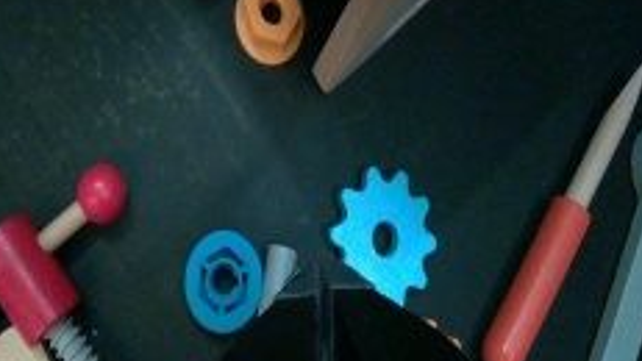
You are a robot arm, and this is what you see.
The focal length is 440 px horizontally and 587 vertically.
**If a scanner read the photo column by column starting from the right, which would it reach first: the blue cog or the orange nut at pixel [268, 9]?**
The blue cog

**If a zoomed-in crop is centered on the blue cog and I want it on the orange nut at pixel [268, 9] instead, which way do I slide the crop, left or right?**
Left

